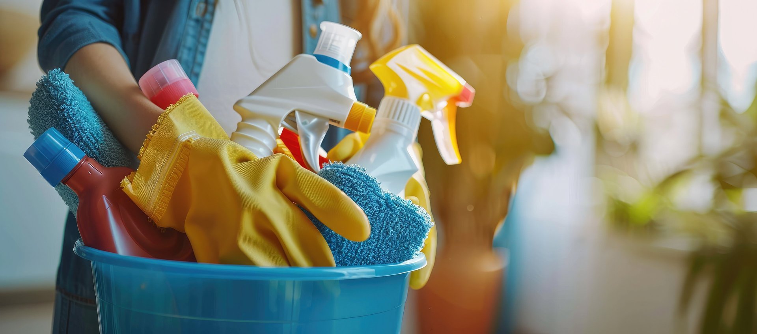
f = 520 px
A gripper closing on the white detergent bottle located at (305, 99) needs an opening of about 88 millimeters.
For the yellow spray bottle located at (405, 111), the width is 83 millimeters.
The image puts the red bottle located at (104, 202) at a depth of 387 millimeters.
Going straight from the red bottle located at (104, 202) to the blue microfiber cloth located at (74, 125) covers 77 millimeters.
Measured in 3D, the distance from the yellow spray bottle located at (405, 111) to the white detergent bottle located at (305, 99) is 107 millimeters.
